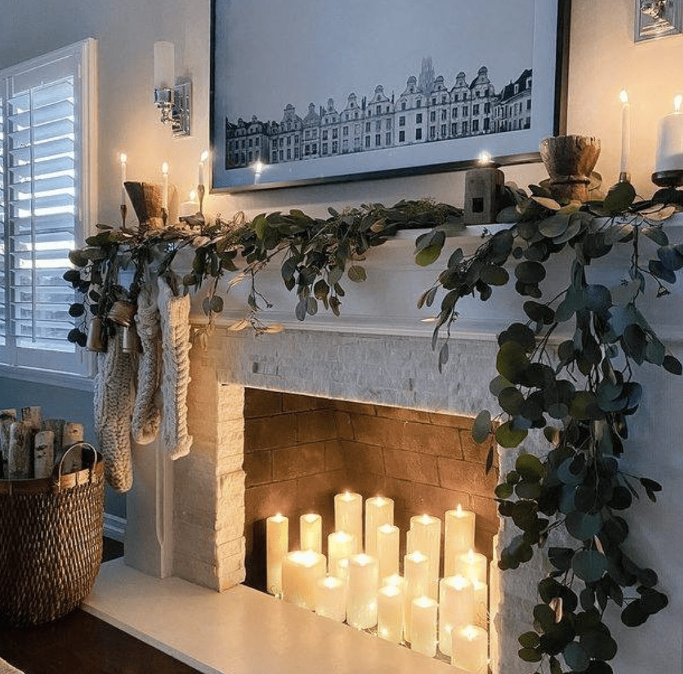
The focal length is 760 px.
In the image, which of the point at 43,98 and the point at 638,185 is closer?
the point at 638,185

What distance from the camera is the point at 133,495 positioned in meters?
2.36

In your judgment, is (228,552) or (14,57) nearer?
(228,552)

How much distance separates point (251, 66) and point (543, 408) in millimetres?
1364

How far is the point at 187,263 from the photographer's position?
2.07 metres

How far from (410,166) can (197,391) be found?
91 centimetres

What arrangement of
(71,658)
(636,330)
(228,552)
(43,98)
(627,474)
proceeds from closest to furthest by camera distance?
1. (636,330)
2. (627,474)
3. (71,658)
4. (228,552)
5. (43,98)

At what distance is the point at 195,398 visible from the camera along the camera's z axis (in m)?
2.23

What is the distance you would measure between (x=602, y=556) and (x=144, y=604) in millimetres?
1384

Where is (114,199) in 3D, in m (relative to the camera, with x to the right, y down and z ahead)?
(-0.76, -0.46, 2.56)

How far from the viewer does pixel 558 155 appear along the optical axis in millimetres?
1417

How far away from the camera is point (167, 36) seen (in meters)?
2.35

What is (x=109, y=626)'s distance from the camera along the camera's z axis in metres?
2.04

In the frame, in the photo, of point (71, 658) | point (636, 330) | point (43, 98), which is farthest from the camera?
point (43, 98)

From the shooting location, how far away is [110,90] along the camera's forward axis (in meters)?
2.54

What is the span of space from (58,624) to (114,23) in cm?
186

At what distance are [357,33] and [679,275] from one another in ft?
3.37

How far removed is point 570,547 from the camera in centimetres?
148

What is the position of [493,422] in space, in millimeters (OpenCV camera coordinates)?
(322, 181, 1619)

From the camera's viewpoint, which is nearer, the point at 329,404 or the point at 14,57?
the point at 329,404

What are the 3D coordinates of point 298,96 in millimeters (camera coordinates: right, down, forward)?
(-114, -638, 2025)

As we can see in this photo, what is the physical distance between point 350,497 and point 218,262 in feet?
2.80

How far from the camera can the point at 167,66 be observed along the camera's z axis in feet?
7.33
